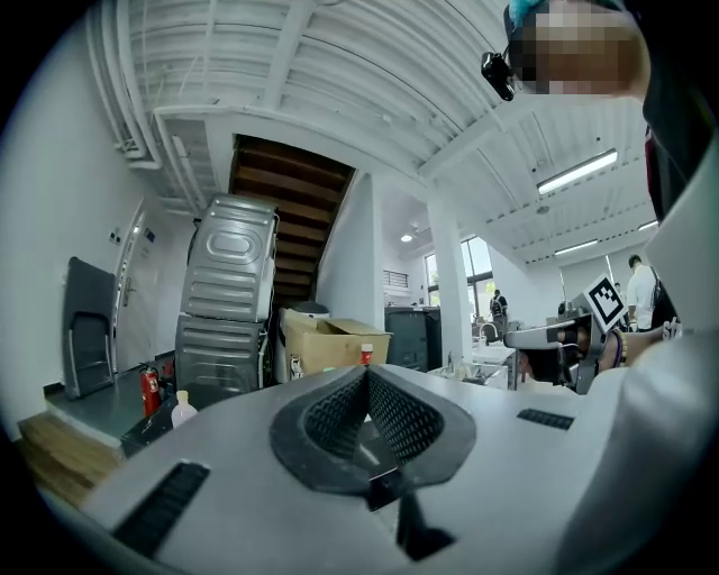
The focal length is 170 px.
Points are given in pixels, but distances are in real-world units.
| distance from point <428, 334> to point <479, 183> | 2.12 m |
| lens-to-red bottle at <367, 355> distance | 0.84 m |
| lens-to-point <401, 298> distance | 5.48 m |
| point <389, 265> to the red bottle at <367, 355> dist | 4.89 m |
| depth reading for point <490, 204> | 2.21 m |
| point <479, 183> range from camera | 1.84 m |
| distance between point <401, 298> and point <490, 204> | 3.79 m |
